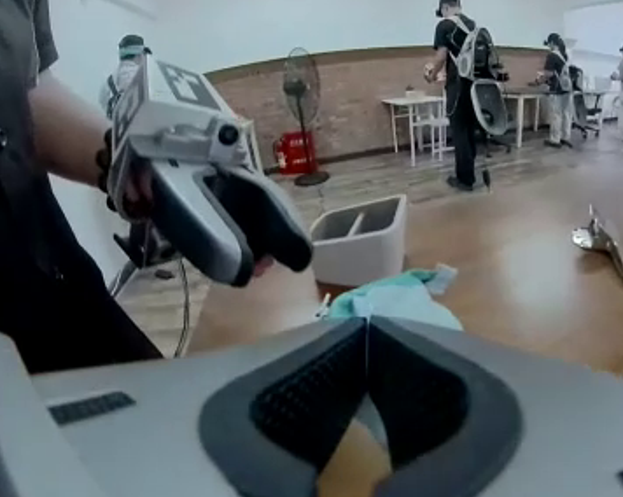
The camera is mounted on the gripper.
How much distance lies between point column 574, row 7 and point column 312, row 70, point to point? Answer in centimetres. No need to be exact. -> 419
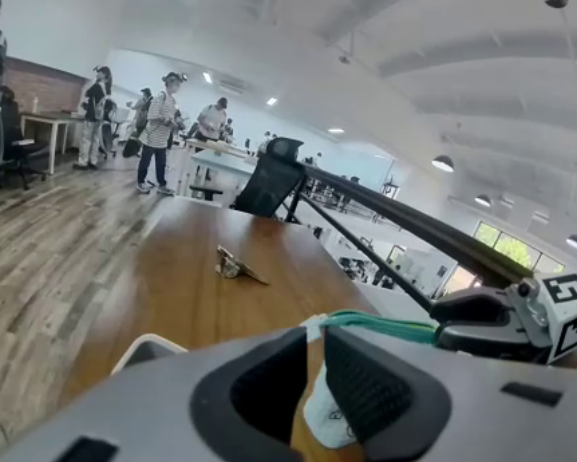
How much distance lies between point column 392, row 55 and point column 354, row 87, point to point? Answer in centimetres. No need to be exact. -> 106
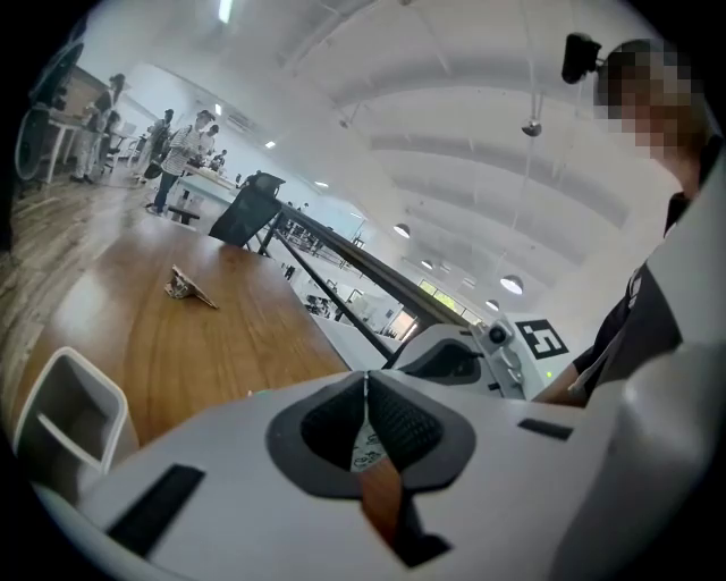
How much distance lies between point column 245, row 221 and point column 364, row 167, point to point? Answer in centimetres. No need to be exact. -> 437
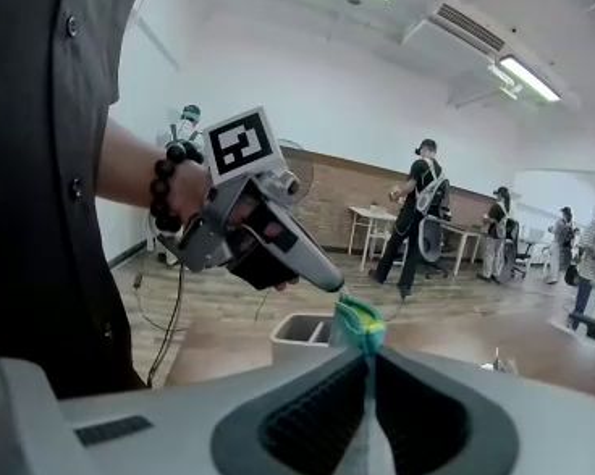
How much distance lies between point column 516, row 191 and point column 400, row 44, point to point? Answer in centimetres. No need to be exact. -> 363
